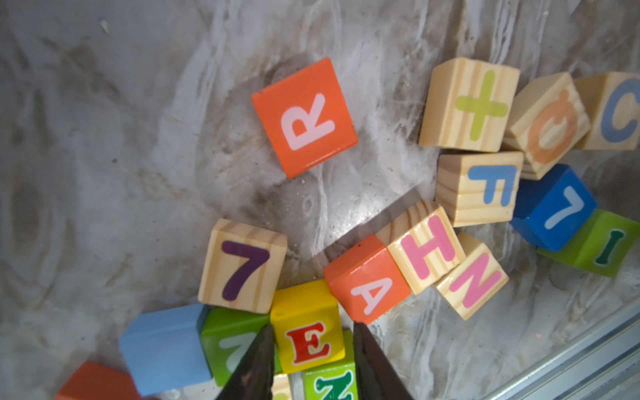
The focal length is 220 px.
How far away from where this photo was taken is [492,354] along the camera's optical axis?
0.147 metres

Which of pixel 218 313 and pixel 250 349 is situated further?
pixel 218 313

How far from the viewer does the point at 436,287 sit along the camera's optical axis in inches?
4.25

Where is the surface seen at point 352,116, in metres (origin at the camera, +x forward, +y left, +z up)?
(0.096, -0.015, 0.036)

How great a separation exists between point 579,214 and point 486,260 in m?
0.050

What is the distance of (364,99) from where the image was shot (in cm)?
9.5

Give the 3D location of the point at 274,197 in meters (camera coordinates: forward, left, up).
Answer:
(0.099, 0.019, 0.004)

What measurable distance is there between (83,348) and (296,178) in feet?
0.396

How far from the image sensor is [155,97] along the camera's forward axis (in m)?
0.083

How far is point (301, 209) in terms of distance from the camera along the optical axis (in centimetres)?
10.2

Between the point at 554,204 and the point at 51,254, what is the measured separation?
8.65 inches

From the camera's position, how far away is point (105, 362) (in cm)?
10.5

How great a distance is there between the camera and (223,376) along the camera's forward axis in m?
0.099

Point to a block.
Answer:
(367, 280)

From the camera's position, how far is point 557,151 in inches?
3.90

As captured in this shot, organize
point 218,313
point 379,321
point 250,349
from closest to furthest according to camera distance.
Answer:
point 250,349 → point 218,313 → point 379,321

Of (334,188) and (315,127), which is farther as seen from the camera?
(334,188)

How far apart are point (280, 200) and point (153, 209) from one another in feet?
0.169
